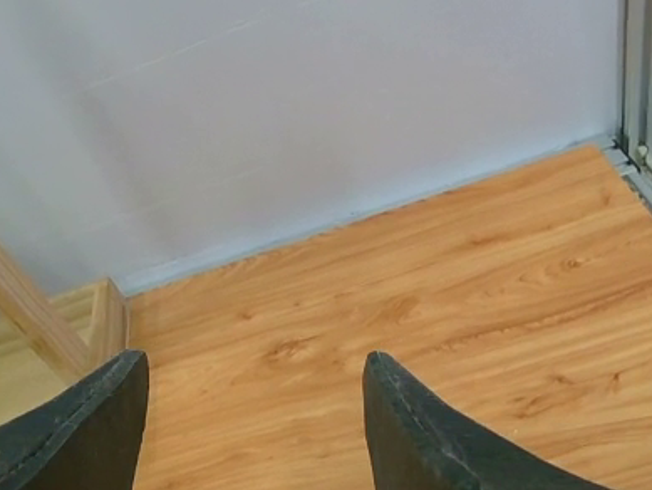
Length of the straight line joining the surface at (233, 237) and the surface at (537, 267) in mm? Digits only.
333
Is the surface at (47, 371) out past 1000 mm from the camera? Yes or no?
No
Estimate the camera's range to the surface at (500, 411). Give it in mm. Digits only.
515
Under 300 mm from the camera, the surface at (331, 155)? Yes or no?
No
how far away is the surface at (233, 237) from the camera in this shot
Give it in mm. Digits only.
752
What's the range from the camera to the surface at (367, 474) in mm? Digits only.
506
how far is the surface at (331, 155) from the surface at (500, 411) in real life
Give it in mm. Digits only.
321
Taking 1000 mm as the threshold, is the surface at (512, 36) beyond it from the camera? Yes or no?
No
